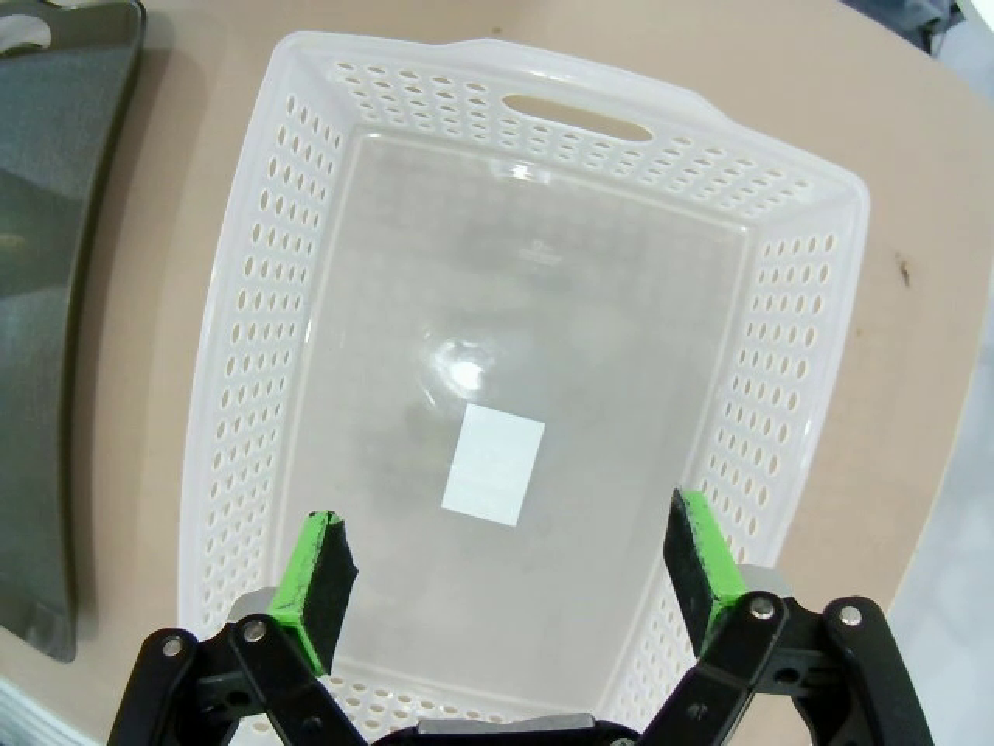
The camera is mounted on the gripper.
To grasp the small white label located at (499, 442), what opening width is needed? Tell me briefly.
About 3.5 cm, judging by the image.
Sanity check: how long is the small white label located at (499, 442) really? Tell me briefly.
Somewhere around 5.0 cm.
